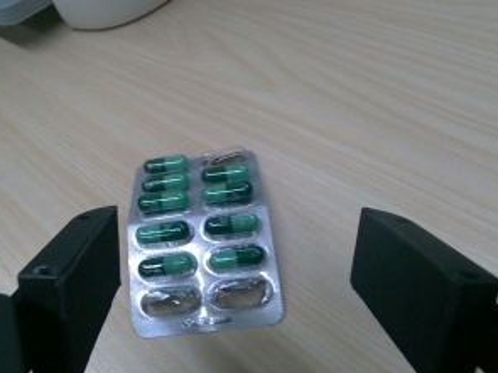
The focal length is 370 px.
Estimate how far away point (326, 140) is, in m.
0.173
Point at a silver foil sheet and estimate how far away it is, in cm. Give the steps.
Position in the image: (206, 242)
Edges: (128, 251), (271, 234)
Apparent size = √((271 - 128)² + (251 - 234)²) = 144 px
True size ≈ 5.6 cm
Depth = focal length · true size / apparent size = 370 · 5.6 / 144 = 14.4 cm
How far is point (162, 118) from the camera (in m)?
0.194
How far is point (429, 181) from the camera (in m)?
0.156
